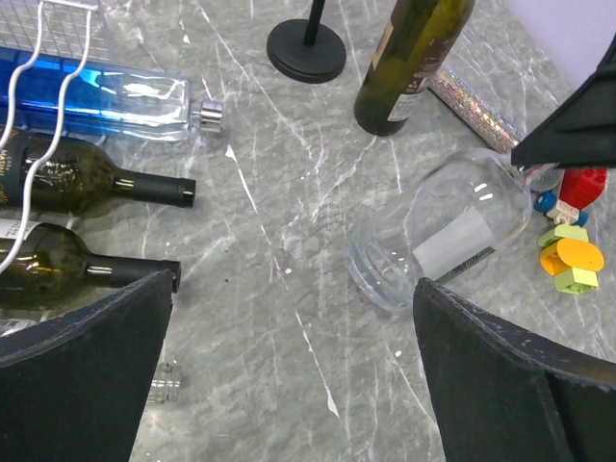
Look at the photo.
left or right for the labelled bottle @ column 127, row 101
left
How much do the fingers need to go left or right to get in line with the dark green wine bottle @ column 56, row 269?
left: 20.0 centimeters
In gripper-forward terms, how far away is the labelled bottle @ column 127, row 101 from the tips?
28.9 centimeters
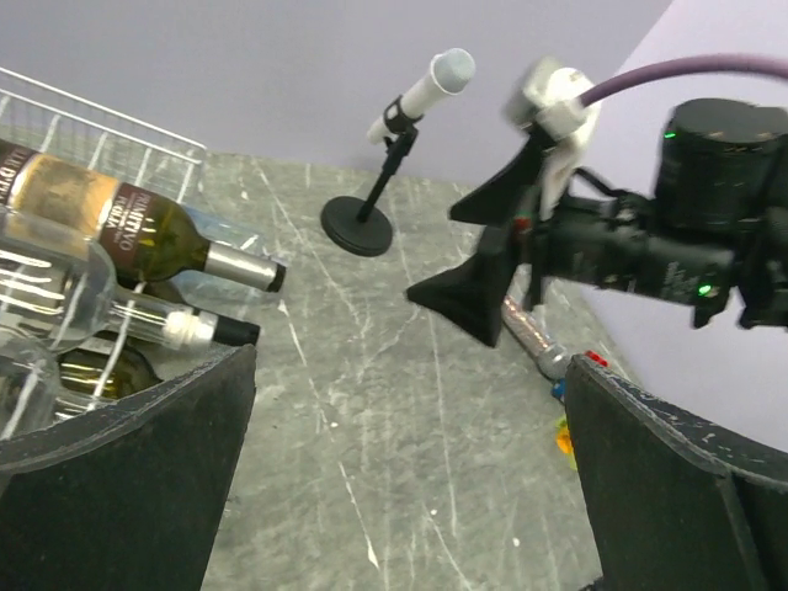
left or right for the bottle @ column 6, row 270
left
In gripper-forward terms, how far away is the bottle @ column 6, row 270 from the tips?
15.7 centimeters
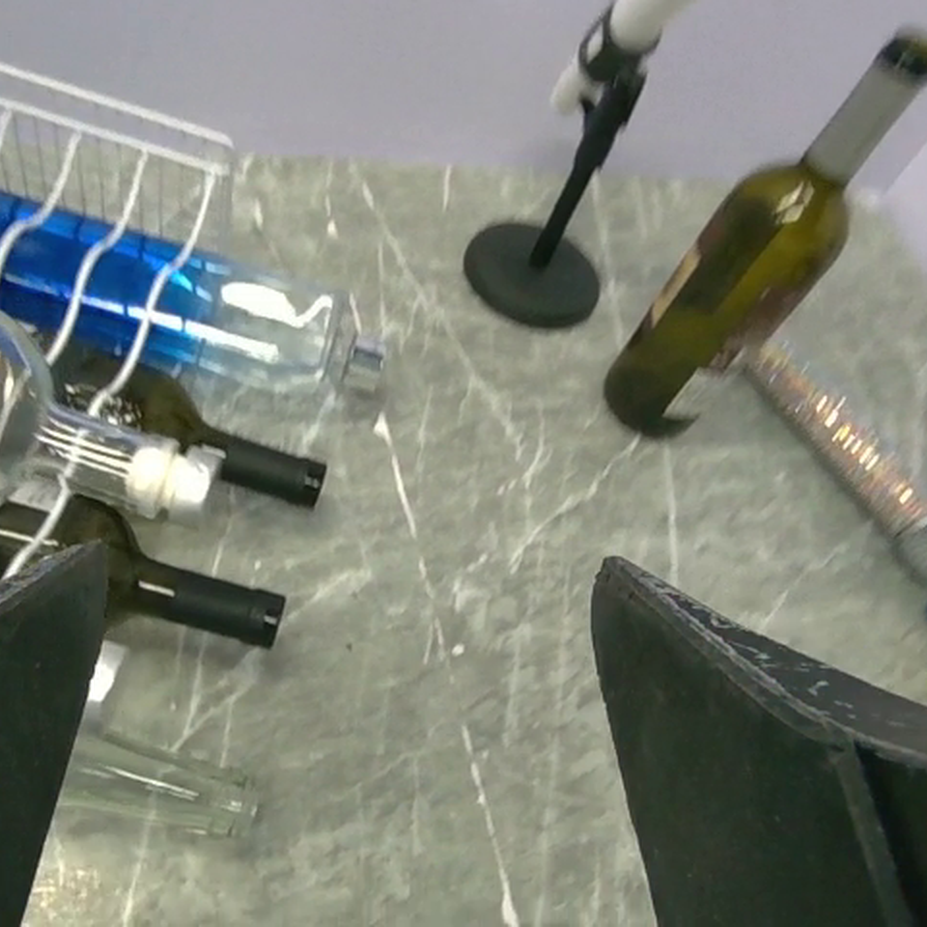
left or right for the dark green wine bottle @ column 159, row 589
left
In gripper-forward terms, how far away is the dark green wine bottle @ column 159, row 589 from the tips?
13.2 centimeters
